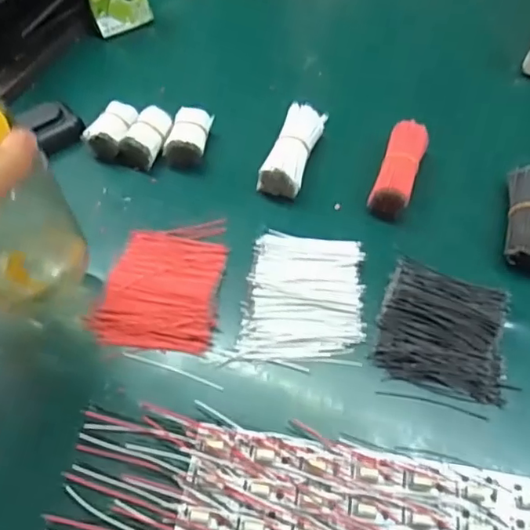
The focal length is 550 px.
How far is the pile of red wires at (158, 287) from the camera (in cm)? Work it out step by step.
Endpoints: (89, 320), (215, 320)
Real size ≈ 10.4 cm
Apparent size = 215 − 89 = 126 px
Distance = focal length × real size / apparent size = 550 × 10.4 / 126 = 45.4 cm
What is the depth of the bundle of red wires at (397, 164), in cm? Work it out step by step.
Endpoints: (416, 121), (382, 218)
Real size ≈ 9.3 cm
Apparent size = √((416 − 382)² + (218 − 121)²) = 103 px
Distance = focal length × real size / apparent size = 550 × 9.3 / 103 = 49.7 cm
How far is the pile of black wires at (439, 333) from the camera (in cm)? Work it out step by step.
Endpoints: (377, 321), (503, 361)
Real size ≈ 10.3 cm
Apparent size = √((503 − 377)² + (361 − 321)²) = 132 px
Distance = focal length × real size / apparent size = 550 × 10.3 / 132 = 42.9 cm
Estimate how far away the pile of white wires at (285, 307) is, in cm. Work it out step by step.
Endpoints: (237, 336), (365, 336)
Real size ≈ 10.3 cm
Apparent size = 365 − 237 = 128 px
Distance = focal length × real size / apparent size = 550 × 10.3 / 128 = 44.3 cm
